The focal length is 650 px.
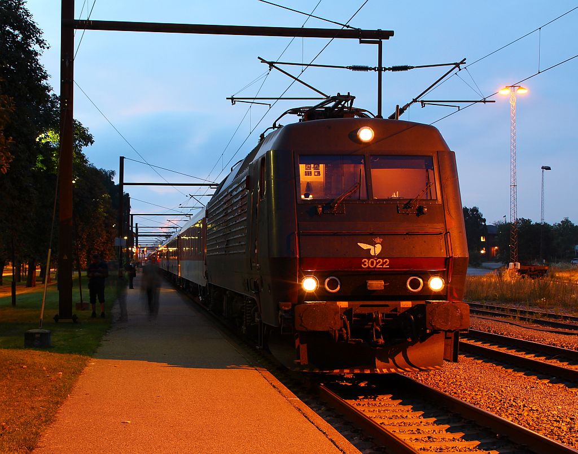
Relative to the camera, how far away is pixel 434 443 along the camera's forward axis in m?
5.76

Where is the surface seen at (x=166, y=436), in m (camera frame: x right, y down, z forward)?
(-1.08, 1.85, 5.71)

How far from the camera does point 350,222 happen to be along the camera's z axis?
8086 millimetres

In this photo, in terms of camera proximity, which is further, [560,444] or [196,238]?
[196,238]

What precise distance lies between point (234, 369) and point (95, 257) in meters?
7.89

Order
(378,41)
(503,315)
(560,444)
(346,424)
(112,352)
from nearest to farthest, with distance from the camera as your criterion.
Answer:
(560,444)
(346,424)
(112,352)
(378,41)
(503,315)

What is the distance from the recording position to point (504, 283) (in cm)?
2672

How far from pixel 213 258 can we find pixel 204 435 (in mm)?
9640

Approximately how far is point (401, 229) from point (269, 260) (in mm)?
1708

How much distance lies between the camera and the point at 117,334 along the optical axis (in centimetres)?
1368

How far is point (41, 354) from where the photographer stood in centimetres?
1020

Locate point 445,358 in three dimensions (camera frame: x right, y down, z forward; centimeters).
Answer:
(203, 170, 838)

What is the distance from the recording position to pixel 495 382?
869 cm

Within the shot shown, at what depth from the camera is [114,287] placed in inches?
1503

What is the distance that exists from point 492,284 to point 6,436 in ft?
80.0

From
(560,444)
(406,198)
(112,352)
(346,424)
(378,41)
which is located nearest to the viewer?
(560,444)

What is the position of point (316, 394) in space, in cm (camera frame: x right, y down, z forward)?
(35, 211, 816)

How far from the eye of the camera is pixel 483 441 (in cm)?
586

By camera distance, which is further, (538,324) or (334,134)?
(538,324)

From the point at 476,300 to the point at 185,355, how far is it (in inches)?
709

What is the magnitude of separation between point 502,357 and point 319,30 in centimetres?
739

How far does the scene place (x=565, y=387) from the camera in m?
8.41
